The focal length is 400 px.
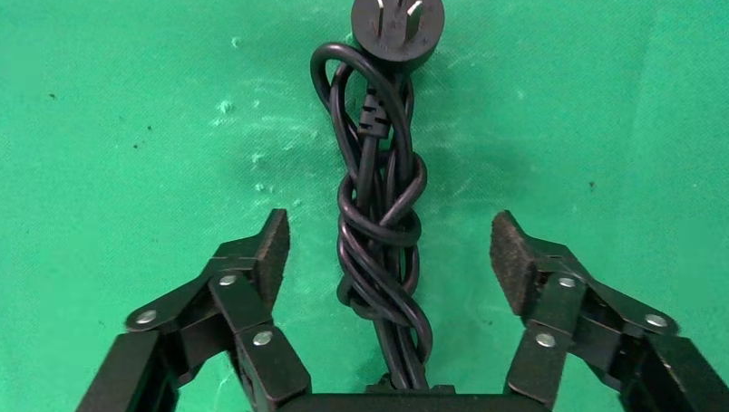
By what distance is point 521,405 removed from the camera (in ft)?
0.232

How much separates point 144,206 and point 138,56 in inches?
2.87

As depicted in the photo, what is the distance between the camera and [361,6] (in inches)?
5.61

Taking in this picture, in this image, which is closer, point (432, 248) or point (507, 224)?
point (507, 224)

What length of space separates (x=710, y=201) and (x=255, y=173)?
22.0cm

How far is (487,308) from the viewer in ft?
0.661

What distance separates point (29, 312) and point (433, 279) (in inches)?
8.77

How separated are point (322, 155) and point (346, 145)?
26 millimetres

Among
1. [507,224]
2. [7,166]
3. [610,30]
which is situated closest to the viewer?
[507,224]

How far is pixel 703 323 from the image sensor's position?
19.7cm

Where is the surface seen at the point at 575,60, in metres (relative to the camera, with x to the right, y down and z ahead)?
(0.095, -0.066, 0.177)

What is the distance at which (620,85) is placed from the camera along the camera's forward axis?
0.178 metres

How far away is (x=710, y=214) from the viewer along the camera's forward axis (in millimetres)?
186

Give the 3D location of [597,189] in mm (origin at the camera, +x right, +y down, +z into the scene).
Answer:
(111, -8, 187)

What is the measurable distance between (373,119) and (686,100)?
14.5 cm

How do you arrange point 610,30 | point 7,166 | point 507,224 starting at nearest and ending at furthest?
point 507,224
point 610,30
point 7,166

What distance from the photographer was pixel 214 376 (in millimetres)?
215

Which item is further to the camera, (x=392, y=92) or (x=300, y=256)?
(x=300, y=256)

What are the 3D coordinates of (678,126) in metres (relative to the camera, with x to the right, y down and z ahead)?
(0.145, -0.037, 0.180)

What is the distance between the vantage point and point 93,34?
0.187m

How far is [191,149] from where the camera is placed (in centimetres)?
19.5

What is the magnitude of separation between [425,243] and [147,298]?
5.98 inches
